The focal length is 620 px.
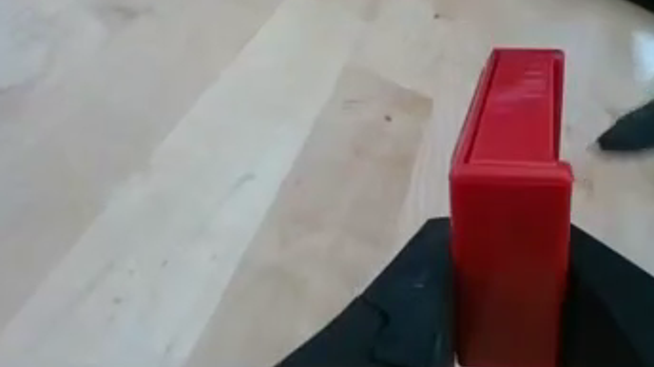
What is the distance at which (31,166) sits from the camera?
217 millimetres

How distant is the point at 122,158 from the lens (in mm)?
229

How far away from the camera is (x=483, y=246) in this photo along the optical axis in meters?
0.076

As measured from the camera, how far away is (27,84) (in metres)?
0.242

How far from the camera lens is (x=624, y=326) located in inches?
2.54

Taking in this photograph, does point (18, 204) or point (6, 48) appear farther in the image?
point (6, 48)

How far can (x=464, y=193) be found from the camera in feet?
0.245

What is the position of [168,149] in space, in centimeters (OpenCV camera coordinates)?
(-5.6, -1.3, 23.8)

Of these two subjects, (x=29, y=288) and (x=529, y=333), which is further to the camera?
(x=29, y=288)

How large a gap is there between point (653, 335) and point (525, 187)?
0.070ft

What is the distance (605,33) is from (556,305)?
41.4 cm

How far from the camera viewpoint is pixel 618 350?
2.56 inches

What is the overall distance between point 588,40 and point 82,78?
330 mm

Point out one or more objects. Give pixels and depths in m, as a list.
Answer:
- red block (514, 196): 0.072 m

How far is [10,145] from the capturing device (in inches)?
8.69

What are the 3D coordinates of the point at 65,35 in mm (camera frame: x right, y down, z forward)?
(-104, -61, 268)

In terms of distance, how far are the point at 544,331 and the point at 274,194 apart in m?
0.163
